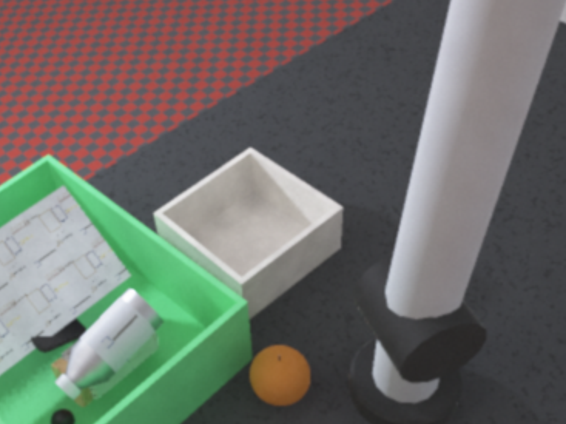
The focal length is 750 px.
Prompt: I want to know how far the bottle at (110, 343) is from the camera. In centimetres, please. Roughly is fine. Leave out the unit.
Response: 82

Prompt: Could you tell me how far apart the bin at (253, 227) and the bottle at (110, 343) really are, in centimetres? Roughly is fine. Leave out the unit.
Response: 35

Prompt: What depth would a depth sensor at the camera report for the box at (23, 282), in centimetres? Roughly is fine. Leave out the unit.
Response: 87

